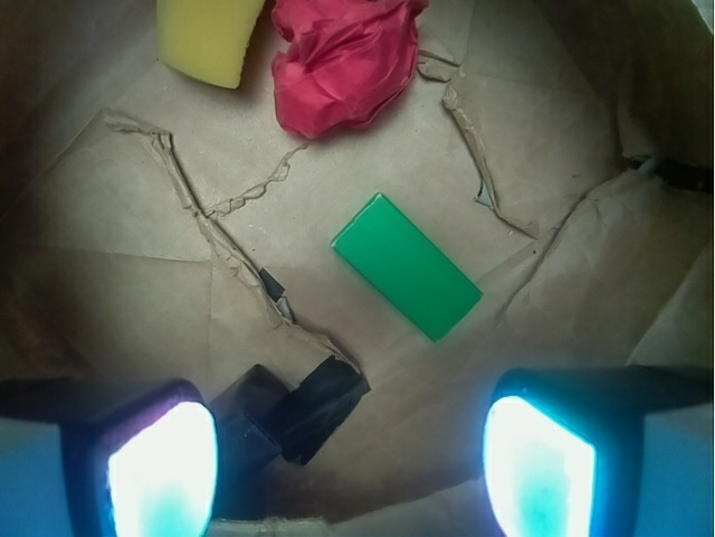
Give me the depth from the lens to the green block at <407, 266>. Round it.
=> 15 centimetres
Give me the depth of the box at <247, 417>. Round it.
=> 13 centimetres
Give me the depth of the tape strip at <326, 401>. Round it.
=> 17 centimetres
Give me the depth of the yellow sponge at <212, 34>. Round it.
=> 12 centimetres
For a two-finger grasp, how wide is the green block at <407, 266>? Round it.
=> 3 centimetres
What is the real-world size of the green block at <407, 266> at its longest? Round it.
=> 6 centimetres
